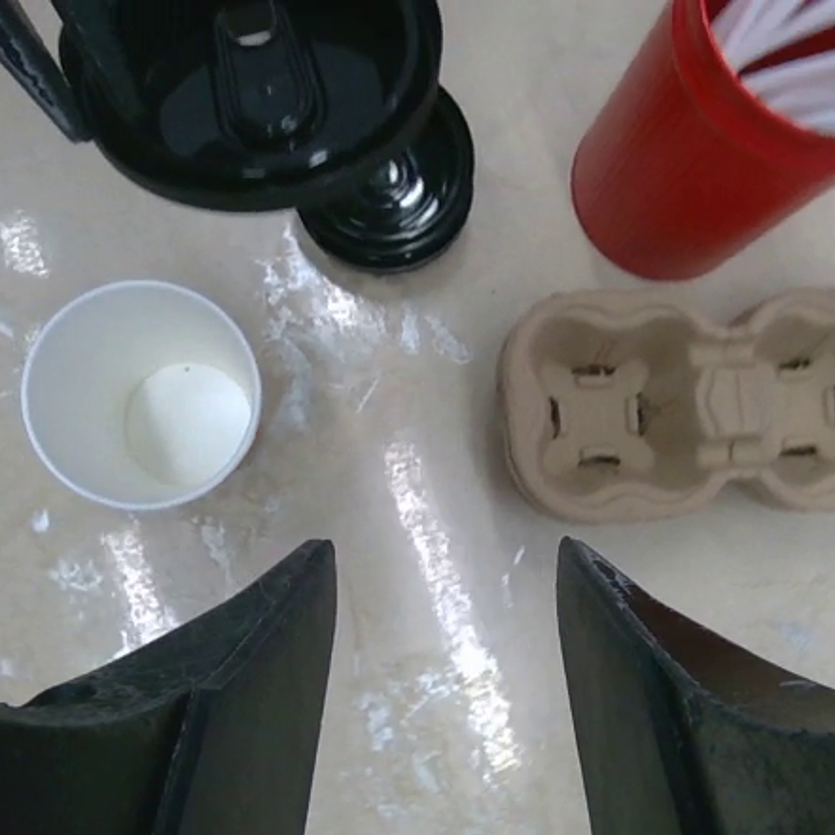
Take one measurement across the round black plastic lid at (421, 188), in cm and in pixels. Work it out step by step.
True span ≈ 8.3 cm
Edge pixels: (340, 259), (472, 145)
Span in pixels = √((472 - 340)² + (259 - 145)²) = 174 px
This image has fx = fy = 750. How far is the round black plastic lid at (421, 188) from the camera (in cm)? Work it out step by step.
Depth = focal length × true span / span in pixels = 750 × 8.3 / 174 = 35.8 cm
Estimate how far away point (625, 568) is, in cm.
39.8
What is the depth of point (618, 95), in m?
0.342
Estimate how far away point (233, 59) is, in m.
0.191
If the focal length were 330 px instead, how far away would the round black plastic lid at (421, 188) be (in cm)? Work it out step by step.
Depth = focal length × true span / span in pixels = 330 × 8.3 / 174 = 15.7 cm
